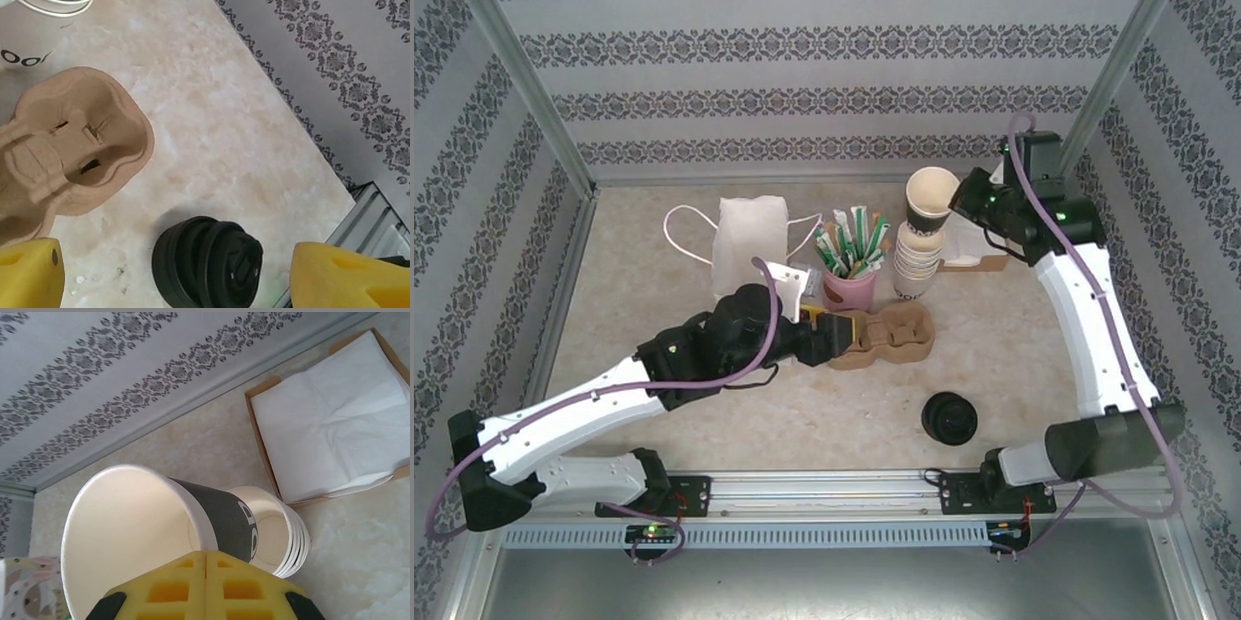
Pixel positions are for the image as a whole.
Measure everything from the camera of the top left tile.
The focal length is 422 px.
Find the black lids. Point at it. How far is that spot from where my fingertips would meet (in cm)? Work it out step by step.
Where the fingertips would meet: pixel (178, 261), depth ≈ 9.4 cm
Black lids: pixel (209, 267), depth ≈ 37.3 cm
Forward = object depth − fingertip depth = 37.3 − 9.4 = 27.9 cm
Right of the fingertips ≈ 3.0 cm
Down from the fingertips ≈ 10.9 cm
Straight-line distance = √(forward² + right² + down²) = √(27.9² + 3.0² + 10.9²) = 30.1 cm
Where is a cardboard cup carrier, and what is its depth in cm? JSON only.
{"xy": [11, 168], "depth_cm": 29.3}
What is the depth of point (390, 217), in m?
0.659
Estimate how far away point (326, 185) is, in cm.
61.5
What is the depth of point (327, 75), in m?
0.682
